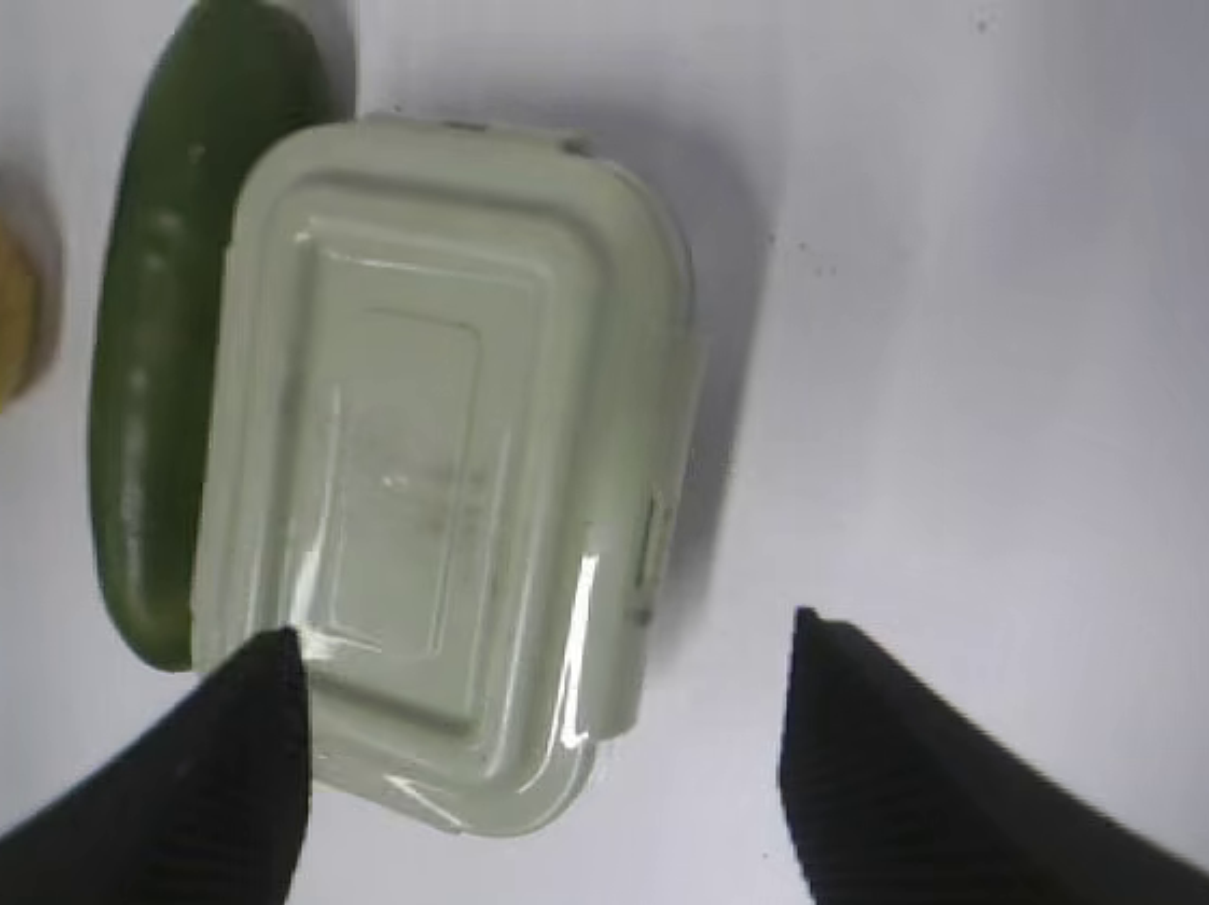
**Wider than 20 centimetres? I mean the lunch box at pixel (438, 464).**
Nope.

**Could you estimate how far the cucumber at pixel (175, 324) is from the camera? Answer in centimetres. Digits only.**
25.9

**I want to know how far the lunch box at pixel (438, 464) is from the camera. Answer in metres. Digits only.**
0.217

